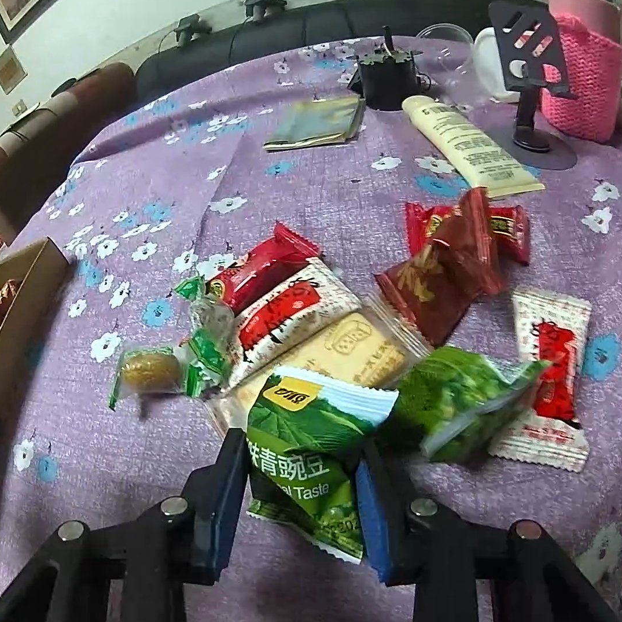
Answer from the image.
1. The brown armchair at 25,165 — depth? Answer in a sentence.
Along the camera's viewing axis, the brown armchair at 25,165 is 90.4cm out.
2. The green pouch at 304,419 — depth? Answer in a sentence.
Along the camera's viewing axis, the green pouch at 304,419 is 9.7cm out.
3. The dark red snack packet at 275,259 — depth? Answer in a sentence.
Along the camera's viewing axis, the dark red snack packet at 275,259 is 17.3cm out.
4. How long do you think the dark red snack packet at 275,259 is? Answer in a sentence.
Based on the photo, the length of the dark red snack packet at 275,259 is estimated at 5.2cm.
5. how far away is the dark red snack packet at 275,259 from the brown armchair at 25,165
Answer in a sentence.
Between the brown armchair at 25,165 and the dark red snack packet at 275,259, the distance is 139.3cm.
